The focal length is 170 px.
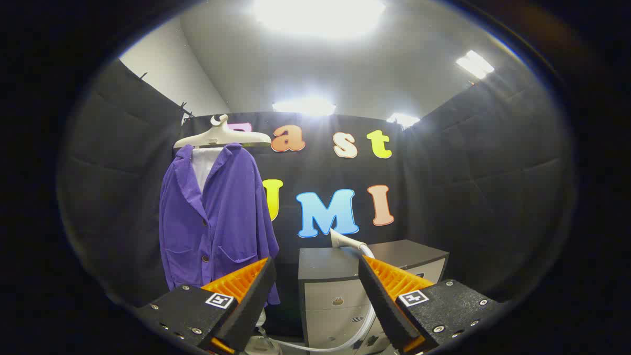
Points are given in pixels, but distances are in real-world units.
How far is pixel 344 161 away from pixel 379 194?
1.119ft

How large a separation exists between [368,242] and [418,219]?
0.384m

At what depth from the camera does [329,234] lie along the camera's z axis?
915 millimetres

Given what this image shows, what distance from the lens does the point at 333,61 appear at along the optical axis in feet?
7.099

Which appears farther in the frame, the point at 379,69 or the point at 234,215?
the point at 379,69

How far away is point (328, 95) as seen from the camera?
306.7cm

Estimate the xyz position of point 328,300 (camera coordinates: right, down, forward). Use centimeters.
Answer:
(3.6, 38.5, 35.8)

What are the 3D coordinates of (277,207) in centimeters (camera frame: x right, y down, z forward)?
(-21.2, 19.3, 94.3)

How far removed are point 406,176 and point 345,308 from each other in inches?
41.39

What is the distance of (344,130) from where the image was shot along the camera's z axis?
1.227 metres

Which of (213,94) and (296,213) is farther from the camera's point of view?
(213,94)

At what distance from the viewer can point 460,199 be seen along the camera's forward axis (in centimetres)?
69.6

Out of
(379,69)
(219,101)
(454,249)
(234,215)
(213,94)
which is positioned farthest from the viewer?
(219,101)

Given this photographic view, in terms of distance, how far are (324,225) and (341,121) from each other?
34.67 inches

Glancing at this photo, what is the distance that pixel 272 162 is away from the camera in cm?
104.6

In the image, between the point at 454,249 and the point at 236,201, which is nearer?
the point at 236,201

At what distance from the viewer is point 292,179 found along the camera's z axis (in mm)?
1021

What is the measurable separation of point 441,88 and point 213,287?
3926 millimetres

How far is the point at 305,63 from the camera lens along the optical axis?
2.222 meters

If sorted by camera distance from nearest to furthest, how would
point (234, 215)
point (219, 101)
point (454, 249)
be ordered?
point (234, 215) < point (454, 249) < point (219, 101)

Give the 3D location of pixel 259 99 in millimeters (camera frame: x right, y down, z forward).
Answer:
(-1168, -1895, 3160)

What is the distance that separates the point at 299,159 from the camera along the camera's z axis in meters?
1.080

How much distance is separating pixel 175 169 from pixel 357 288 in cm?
64.6
